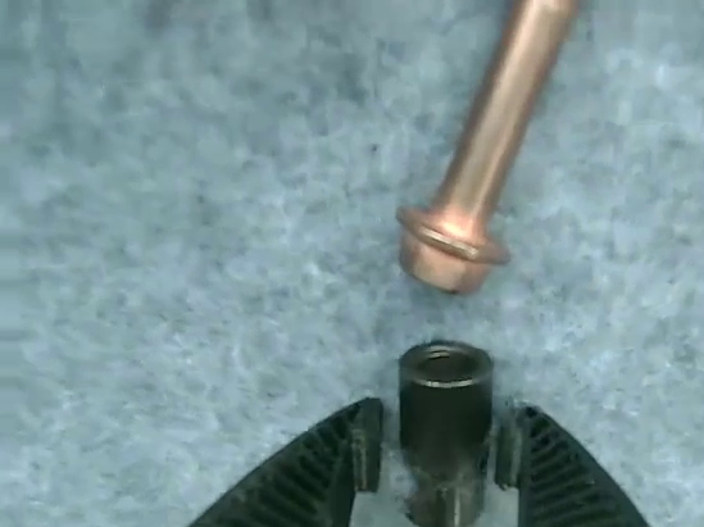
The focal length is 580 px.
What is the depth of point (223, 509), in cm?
9.1
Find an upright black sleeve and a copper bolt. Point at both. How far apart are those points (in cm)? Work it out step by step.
Upright black sleeve: pixel (445, 430), depth ≈ 10.9 cm
Copper bolt: pixel (486, 154), depth ≈ 9.4 cm
Gap across the image ≈ 4.8 cm
Depth gap = 10.9 - 9.4 = 1.5 cm
Distance = √(gap across the image² + depth gap²) = √(4.8² + 1.5²) = 5.0 cm
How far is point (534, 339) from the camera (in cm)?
11.8
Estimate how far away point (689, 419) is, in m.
0.126
